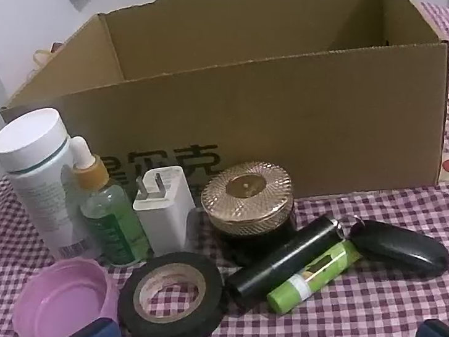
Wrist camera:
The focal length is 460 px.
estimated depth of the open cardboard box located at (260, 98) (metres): 0.286
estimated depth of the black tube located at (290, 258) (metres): 0.266
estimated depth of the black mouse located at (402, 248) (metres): 0.262
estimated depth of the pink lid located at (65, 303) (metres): 0.298
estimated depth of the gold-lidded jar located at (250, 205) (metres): 0.275
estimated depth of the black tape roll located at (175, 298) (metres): 0.287
